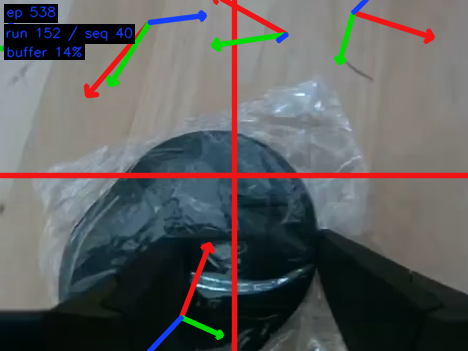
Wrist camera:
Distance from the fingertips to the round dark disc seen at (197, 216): 0.020 meters.
